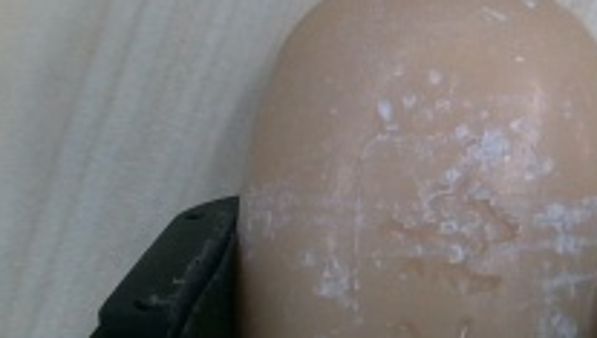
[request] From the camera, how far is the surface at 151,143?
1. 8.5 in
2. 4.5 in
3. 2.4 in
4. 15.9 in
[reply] 2. 4.5 in
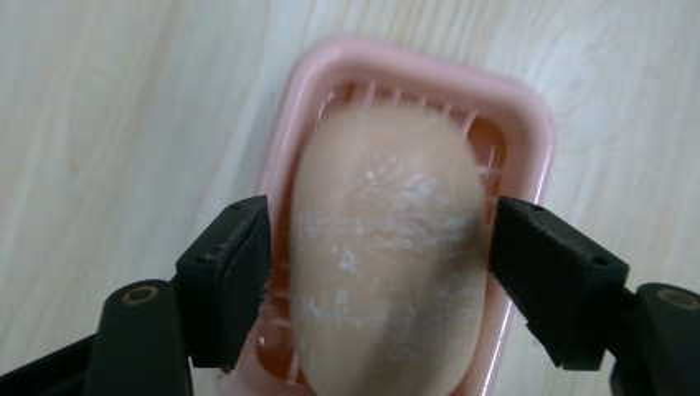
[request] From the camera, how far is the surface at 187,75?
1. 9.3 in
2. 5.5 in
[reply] 2. 5.5 in
